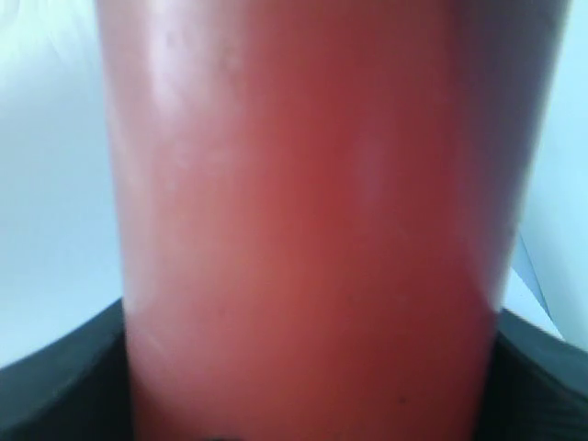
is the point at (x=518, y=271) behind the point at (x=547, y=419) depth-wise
Yes
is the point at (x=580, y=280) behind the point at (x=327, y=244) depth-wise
Yes
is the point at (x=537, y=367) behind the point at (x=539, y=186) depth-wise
No
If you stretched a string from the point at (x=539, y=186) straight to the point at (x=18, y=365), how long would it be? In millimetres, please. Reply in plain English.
Roughly 420 mm in a straight line.
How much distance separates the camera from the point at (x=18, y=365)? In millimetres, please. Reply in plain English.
I'd say 74 mm.
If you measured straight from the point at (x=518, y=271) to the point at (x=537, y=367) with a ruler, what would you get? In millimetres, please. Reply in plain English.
My estimate is 370 mm.
